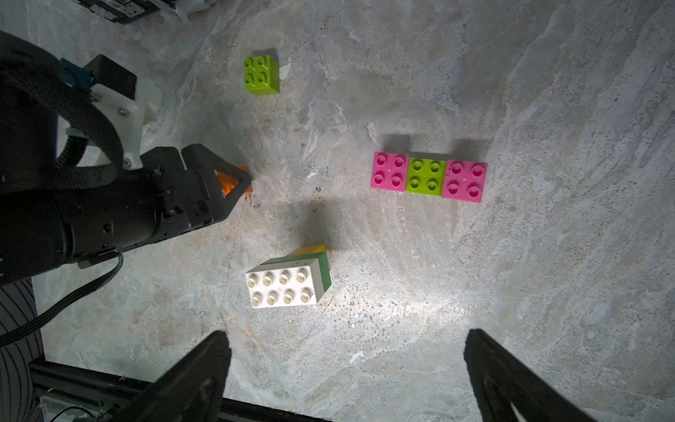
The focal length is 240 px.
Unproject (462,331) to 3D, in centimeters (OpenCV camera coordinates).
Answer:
(12.2, 11.8, 24.4)

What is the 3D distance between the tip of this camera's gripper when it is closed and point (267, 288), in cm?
12.8

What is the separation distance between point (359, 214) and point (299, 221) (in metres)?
0.072

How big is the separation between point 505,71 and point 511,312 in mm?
212

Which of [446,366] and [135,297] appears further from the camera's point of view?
[135,297]

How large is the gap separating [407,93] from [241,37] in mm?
203

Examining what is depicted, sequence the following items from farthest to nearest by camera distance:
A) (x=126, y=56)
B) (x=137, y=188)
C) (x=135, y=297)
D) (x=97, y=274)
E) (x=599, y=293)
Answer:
(x=97, y=274) → (x=135, y=297) → (x=126, y=56) → (x=599, y=293) → (x=137, y=188)

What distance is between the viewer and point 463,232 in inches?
9.29

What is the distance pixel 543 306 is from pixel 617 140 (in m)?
0.148

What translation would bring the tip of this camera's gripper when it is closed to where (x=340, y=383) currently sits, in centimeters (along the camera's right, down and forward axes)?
(-0.4, 14.4, 18.7)

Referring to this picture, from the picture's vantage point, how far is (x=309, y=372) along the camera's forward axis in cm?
29.1

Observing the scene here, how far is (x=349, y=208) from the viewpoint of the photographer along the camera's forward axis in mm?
262

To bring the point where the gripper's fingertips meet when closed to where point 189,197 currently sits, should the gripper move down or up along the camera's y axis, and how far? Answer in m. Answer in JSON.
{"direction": "up", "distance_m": 0.059}

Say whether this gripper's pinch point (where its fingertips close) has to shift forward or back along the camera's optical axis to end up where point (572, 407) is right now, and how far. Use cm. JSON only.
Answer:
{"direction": "back", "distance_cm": 3.5}

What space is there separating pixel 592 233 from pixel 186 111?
0.455 meters

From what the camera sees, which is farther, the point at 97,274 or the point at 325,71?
the point at 97,274

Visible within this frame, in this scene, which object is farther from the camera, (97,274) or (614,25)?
(97,274)

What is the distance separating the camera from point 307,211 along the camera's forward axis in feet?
0.901

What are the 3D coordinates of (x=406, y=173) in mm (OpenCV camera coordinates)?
(57, -29, 216)

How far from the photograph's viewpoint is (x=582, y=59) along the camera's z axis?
0.660 ft

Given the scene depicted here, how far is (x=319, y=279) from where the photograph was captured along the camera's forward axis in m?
0.209

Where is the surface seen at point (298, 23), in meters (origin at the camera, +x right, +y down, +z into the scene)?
(-0.049, -0.187, 0.259)

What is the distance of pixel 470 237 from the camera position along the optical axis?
235 millimetres

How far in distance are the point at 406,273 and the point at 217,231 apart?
0.240 metres

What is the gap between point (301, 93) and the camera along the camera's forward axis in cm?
26.5

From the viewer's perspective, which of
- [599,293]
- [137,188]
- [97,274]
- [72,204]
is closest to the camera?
[72,204]

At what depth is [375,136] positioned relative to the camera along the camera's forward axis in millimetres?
249
